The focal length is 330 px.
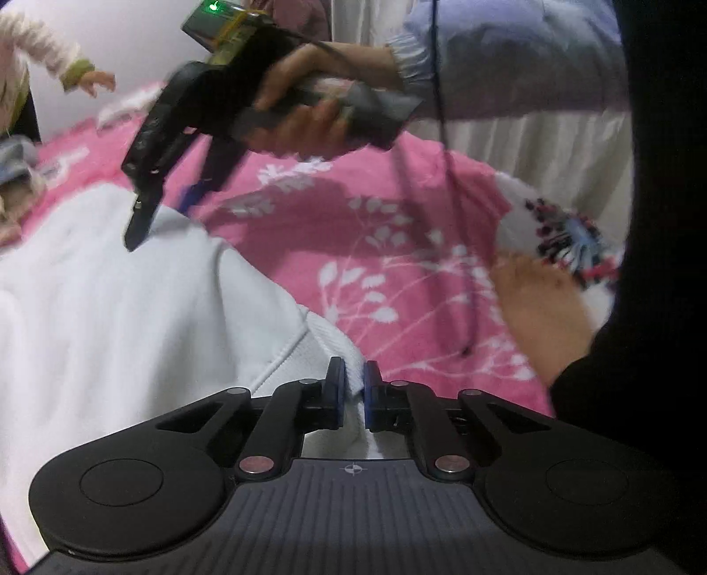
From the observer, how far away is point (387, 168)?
381mm

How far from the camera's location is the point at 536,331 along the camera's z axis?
230 millimetres

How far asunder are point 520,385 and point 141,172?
291 mm

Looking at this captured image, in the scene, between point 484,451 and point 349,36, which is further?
point 349,36

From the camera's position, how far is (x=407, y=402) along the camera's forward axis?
0.311 ft

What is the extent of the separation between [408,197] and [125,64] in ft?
5.773

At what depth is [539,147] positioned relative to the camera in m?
0.897

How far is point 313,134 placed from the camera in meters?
0.207

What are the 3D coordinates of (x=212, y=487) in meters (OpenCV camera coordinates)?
(-0.028, 0.038, 0.054)

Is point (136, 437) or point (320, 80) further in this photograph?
point (320, 80)

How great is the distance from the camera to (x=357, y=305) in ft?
0.774

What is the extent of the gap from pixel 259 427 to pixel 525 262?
0.280m

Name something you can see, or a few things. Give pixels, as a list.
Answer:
- black sleeve (641, 310)
- garment (111, 319)

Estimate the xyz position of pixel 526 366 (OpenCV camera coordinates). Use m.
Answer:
(0.116, 0.048, 0.201)

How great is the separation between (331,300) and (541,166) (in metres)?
1.042

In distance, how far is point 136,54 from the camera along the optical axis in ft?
3.506

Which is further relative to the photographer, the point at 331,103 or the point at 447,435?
the point at 331,103

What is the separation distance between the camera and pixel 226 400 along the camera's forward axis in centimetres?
8.7
